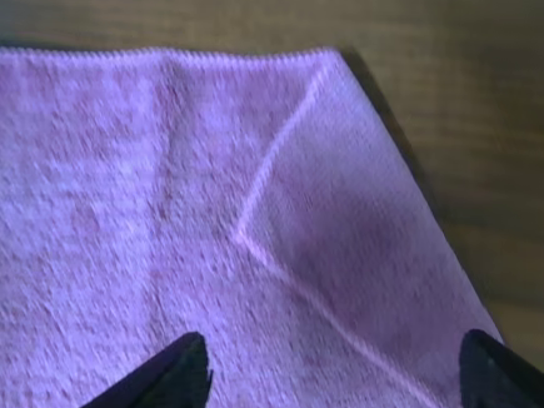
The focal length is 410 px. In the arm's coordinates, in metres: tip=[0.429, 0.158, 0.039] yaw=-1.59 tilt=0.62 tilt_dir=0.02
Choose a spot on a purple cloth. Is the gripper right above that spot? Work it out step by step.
Purple cloth: at (175, 192)
Going straight down, the gripper lands at: (332, 341)
Error right in the picture: about -0.059 m
Error up in the picture: about 0.052 m
Picture right, in the arm's axes = (cos(yaw), sin(yaw)) = (cos(-1.59), sin(-1.59)) = (-0.019, -1.000)
Picture up, in the arm's axes = (-sin(yaw), cos(yaw)) = (1.000, -0.019)
Move = error right * picture right + error up * picture up = -0.059 * (-0.019, -1.000) + 0.052 * (1.000, -0.019) = (0.053, 0.058) m
Target = tip + move = (0.429, 0.158) + (0.053, 0.058) = (0.482, 0.216) m
Distance to move = sqrt(0.053^2 + 0.058^2) = 0.079 m
Lined up (within 0.02 m)? 0.079 >= 0.02, so no
